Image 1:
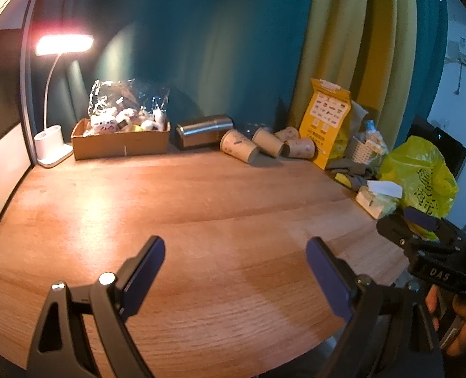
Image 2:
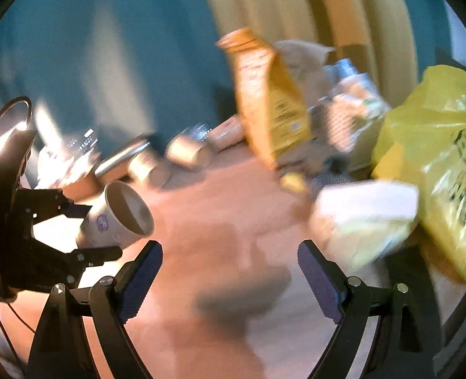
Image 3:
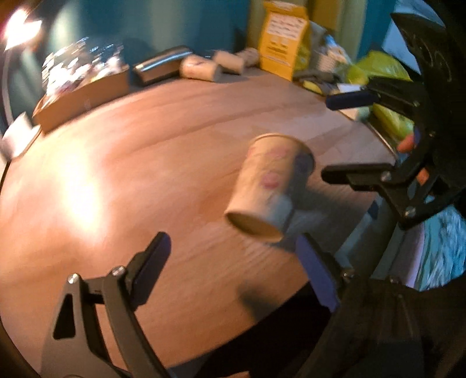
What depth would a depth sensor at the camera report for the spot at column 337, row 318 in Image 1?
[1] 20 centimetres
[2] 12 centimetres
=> 1
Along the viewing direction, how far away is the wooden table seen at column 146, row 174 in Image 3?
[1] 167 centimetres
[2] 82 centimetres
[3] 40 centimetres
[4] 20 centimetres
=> 4
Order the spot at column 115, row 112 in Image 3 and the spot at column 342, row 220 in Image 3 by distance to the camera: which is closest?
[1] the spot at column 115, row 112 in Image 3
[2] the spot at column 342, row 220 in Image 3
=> 2
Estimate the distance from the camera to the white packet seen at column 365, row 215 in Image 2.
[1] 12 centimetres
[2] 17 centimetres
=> 2
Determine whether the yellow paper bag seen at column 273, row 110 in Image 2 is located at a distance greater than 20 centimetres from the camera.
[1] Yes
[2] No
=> 1
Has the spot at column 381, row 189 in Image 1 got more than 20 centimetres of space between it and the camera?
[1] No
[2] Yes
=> 2
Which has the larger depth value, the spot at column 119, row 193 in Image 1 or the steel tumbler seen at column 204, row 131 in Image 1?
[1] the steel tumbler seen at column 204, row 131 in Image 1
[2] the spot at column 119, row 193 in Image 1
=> 1
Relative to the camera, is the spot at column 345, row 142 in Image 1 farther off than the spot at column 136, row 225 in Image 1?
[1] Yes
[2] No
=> 1
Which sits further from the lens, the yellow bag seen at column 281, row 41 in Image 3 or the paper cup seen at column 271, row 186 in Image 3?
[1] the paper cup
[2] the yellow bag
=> 2
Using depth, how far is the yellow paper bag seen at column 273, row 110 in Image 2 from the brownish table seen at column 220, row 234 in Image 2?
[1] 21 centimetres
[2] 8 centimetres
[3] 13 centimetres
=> 1
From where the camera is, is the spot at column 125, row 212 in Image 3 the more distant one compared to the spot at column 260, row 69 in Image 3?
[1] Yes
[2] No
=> 2
